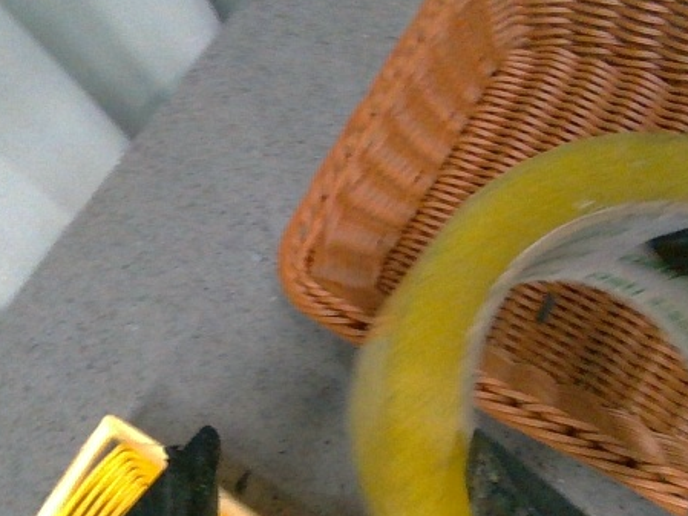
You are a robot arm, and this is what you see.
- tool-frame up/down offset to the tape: 4 millimeters up
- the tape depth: 107 millimeters
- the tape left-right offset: 13 millimeters to the right
